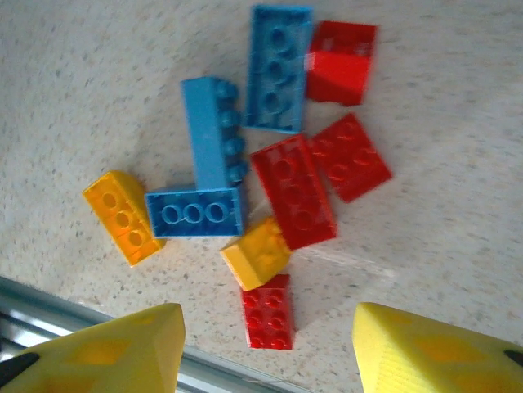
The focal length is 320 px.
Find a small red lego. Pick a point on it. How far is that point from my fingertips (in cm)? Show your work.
Where the fingertips would meet: at (267, 318), depth ≈ 9.3 cm
Small red lego: at (265, 311), depth ≈ 21.5 cm
Ahead = object depth - fingertip depth = 21.5 - 9.3 = 12.2 cm
Right of the fingertips ≈ 0.1 cm
Down from the fingertips ≈ 4.0 cm
Straight-line distance = sqrt(ahead^2 + right^2 + down^2) = sqrt(12.2^2 + 0.1^2 + 4.0^2) = 12.8 cm
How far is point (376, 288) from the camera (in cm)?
21.3
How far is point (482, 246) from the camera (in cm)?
19.1
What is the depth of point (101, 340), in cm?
7.0
